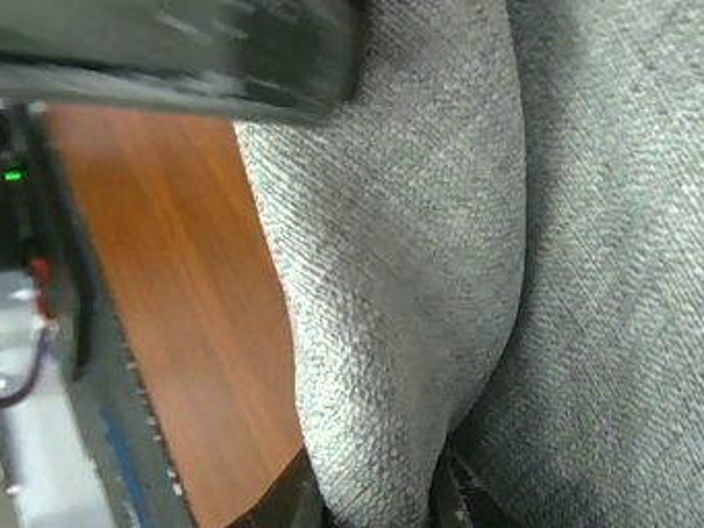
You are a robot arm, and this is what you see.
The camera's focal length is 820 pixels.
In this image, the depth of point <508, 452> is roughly 13.3 centimeters.
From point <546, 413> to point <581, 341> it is 1.5 centimeters.
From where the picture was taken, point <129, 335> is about 35.6 centimeters away.
